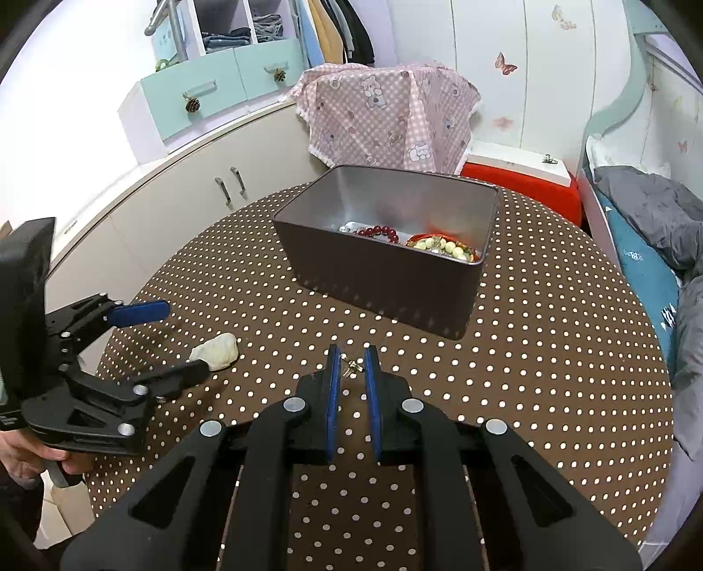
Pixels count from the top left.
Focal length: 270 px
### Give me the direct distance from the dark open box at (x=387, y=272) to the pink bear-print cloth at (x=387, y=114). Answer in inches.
34 inches

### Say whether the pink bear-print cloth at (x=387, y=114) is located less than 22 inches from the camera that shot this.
no

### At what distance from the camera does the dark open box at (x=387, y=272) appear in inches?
6 inches

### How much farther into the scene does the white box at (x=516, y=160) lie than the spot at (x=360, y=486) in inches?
37 inches

